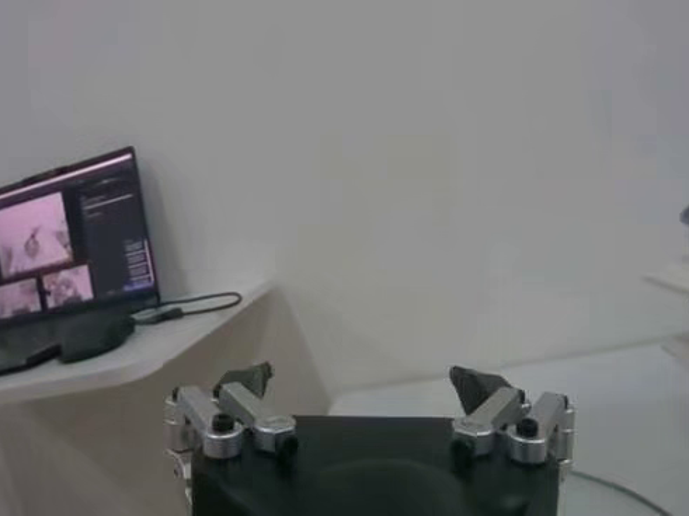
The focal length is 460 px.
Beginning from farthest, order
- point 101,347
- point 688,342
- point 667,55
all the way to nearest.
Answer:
point 667,55, point 101,347, point 688,342

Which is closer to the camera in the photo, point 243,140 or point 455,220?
point 455,220

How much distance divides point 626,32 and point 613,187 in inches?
7.64

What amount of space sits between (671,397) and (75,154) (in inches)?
36.69

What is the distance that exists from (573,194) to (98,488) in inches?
38.86

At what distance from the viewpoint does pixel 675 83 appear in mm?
580

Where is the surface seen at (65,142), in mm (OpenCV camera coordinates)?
(-480, -199, 788)

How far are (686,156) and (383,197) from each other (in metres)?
0.398

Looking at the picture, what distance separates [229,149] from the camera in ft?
2.380

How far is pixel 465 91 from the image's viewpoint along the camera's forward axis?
0.637m

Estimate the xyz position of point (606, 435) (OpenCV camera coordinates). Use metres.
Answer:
(0.271, 0.183, 0.471)

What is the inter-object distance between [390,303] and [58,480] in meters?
0.763

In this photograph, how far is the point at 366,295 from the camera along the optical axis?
712 mm

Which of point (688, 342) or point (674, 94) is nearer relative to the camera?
point (688, 342)

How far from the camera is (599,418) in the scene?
49.9cm

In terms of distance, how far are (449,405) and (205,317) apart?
33.6 centimetres

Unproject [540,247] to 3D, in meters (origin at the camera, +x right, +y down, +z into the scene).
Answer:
(0.276, -0.015, 0.646)

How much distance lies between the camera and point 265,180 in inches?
28.33

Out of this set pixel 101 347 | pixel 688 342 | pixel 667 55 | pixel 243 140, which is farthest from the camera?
pixel 243 140

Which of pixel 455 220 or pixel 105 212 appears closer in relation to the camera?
pixel 455 220

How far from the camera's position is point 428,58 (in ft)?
2.100

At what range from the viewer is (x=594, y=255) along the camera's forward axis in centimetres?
63.3

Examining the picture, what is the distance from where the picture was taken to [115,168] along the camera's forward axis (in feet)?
2.438
